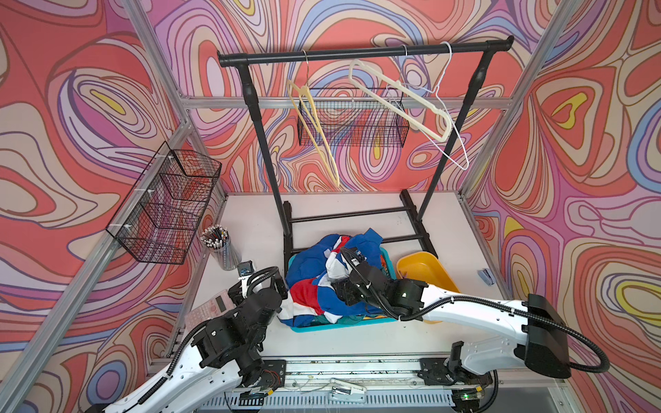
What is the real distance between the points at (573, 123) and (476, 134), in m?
0.348
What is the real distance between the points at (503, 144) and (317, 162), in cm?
75.0
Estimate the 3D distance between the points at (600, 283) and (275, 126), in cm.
110.2
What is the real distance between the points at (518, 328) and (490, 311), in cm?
4.6
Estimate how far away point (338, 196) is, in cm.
124.6
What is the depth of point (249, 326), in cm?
51.1
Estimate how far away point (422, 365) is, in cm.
75.9
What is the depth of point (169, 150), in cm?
81.6
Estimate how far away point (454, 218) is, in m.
1.130
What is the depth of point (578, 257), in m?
0.683
